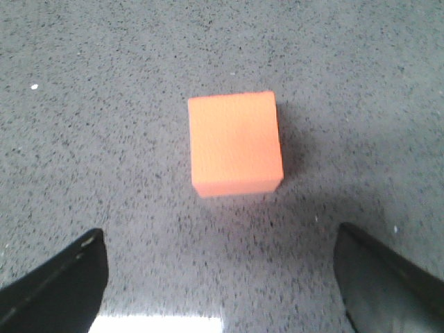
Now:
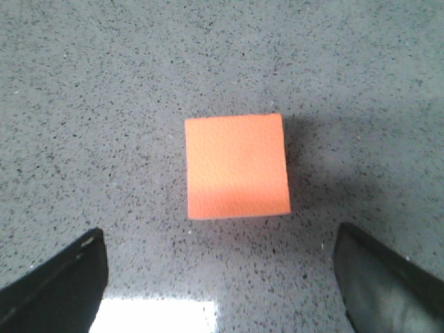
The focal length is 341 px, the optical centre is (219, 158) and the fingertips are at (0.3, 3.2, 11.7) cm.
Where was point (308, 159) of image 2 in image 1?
[301, 140]
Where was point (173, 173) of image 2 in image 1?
[177, 156]
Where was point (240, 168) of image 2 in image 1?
[238, 139]
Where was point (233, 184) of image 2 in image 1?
[231, 153]
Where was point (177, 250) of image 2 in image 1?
[182, 227]
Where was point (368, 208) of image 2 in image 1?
[358, 183]
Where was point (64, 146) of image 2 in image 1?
[78, 134]
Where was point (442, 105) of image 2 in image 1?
[423, 89]
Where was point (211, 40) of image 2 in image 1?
[210, 36]
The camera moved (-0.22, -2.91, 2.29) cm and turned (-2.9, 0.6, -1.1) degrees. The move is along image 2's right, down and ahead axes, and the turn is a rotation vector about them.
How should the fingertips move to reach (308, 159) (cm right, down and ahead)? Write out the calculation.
Match in image 1: (301, 140)
Lens distortion: small
Corrected for the turn = (301, 140) rotated by (2.9, -0.6, 1.1) degrees = (298, 124)
Parallax in y = 124 - 159 = -35 px
Pixels from centre = 124 - 158 = -34 px
Depth = (focal length · move down - pixels from centre · move ahead) / parallax = (341 · (-2.91) - (-34) · 2.29) / (-35) = (-992.31 - (-77.86)) / (-35) = -914.45 / (-35) = 26.1 cm
Right of the camera = (x - centre x) · depth / focal length = (308 - 219) · 26.1 / 341 = 6.8 cm
Down from the camera = (y - centre y) · depth / focal length = (159 - 158) · 26.1 / 341 = 0.1 cm
Offset = (right, down, depth) - fingertips = (6.8, 0.1, 26.1) - (0.3, 3.2, 11.7) = (6.5, -3.1, 14.4) cm
Between the fingers? no
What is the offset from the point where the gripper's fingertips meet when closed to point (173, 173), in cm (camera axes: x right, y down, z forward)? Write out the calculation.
Match in image 1: (177, 156)
Lens distortion: small
Corrected for the turn = (177, 156) rotated by (2.9, -0.6, 1.1) degrees = (174, 138)
Parallax in y = 138 - 173 = -35 px
Pixels from centre = 138 - 158 = -20 px
Depth = (focal length · move down - pixels from centre · move ahead) / parallax = (341 · (-2.91) - (-20) · 2.29) / (-35) = (-992.31 - (-45.8)) / (-35) = -946.51 / (-35) = 27.0 cm
Right of the camera = (x - centre x) · depth / focal length = (173 - 219) · 27.0 / 341 = -3.6 cm
Down from the camera = (y - centre y) · depth / focal length = (173 - 158) · 27.0 / 341 = 1.2 cm
Offset = (right, down, depth) - fingertips = (-3.6, 1.2, 27.0) - (0.3, 3.2, 11.7) = (-3.9, -2.0, 15.3) cm
Between the fingers? no
